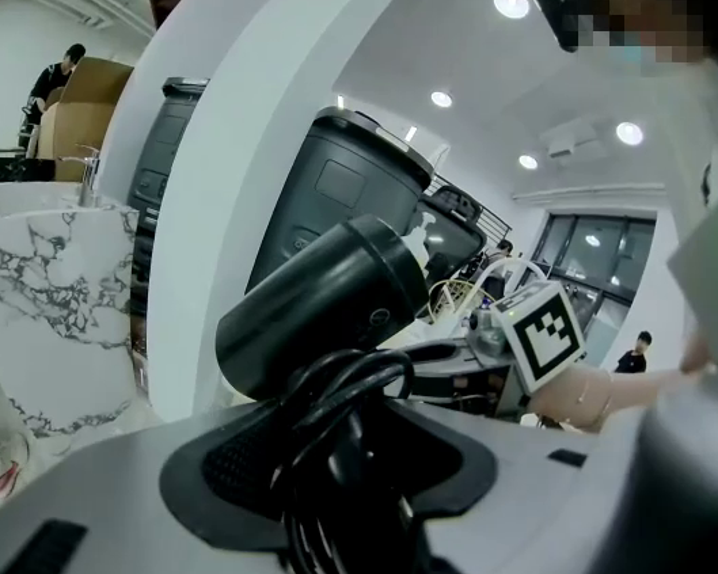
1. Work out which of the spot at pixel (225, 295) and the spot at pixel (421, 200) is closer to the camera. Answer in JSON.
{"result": "spot at pixel (225, 295)"}
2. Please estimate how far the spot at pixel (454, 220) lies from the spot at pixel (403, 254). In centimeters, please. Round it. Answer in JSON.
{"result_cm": 120}
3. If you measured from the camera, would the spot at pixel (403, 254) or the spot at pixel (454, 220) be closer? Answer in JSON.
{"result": "spot at pixel (403, 254)"}
